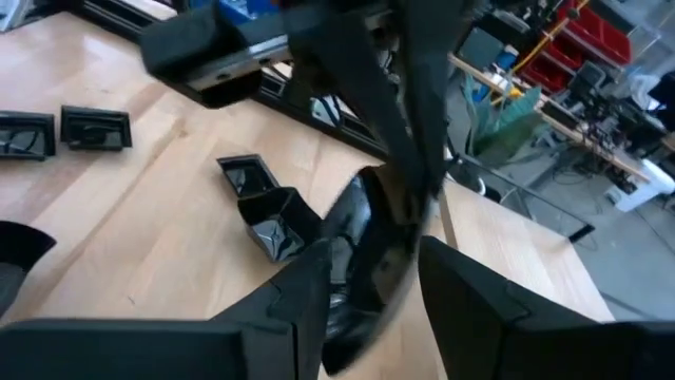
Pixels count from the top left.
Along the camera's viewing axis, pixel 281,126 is 564 millimeters out.
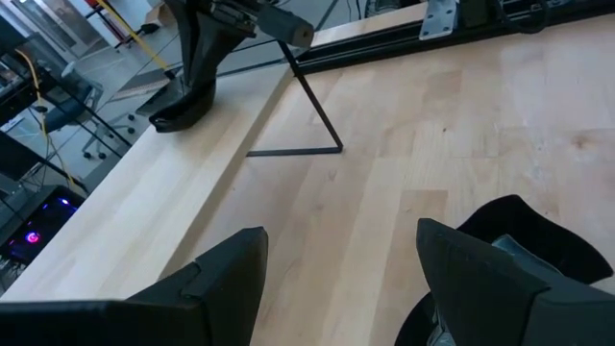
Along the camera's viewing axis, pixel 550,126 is 324 millimeters out.
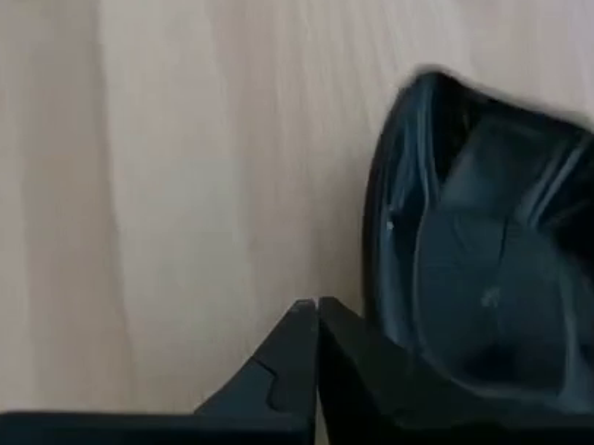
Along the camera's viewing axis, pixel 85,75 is 283 millimeters out.
